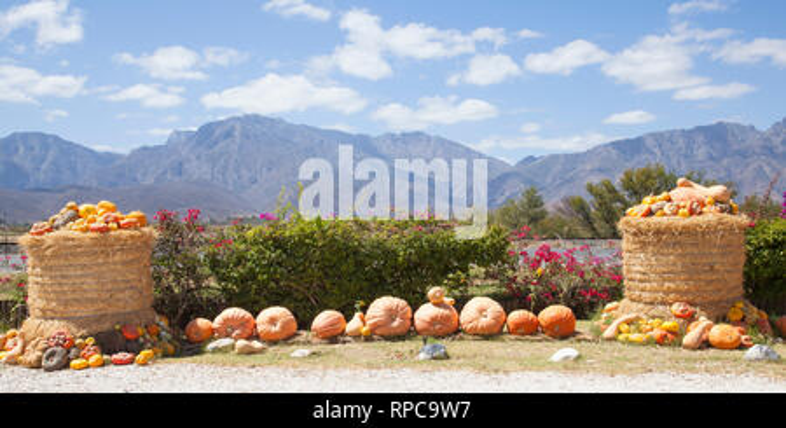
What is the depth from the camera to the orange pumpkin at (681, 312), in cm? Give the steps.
Opposite edges: (669, 308), (696, 313)
True span across the line of sight ≈ 33.1 cm
Span in the image = √((696 - 669)² + (313 - 308)²) = 27 px
Focal length ≈ 610 px
Distance = focal length × true span / span in the image = 610 × 33.1 / 27 = 747.8 cm
